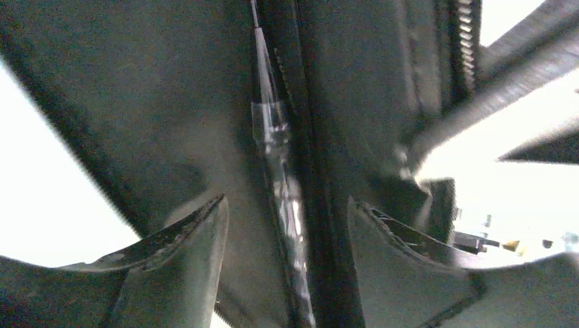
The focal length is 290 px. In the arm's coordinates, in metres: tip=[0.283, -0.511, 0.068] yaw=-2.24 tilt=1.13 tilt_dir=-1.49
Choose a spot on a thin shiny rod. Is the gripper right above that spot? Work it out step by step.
Thin shiny rod: pixel (278, 164)
Where the gripper would land: (287, 200)
Gap right in the image ≈ -0.008 m
Gap up in the image ≈ 0.020 m
Image right, in the arm's axes = (cos(yaw), sin(yaw)) = (cos(-2.24), sin(-2.24)) = (-0.620, -0.784)
Image up, in the arm's axes = (-sin(yaw), cos(yaw)) = (0.784, -0.620)
Move = gap right × image right + gap up × image up = -0.008 × (-0.620, -0.784) + 0.020 × (0.784, -0.620) = (0.021, -0.006) m
Target = tip + move = (0.283, -0.511) + (0.021, -0.006) = (0.304, -0.517) m
Distance to move = √(0.021² + (-0.006)²) = 0.022 m
Lined up (within 0.02 m)? 0.022 ≥ 0.02, so no
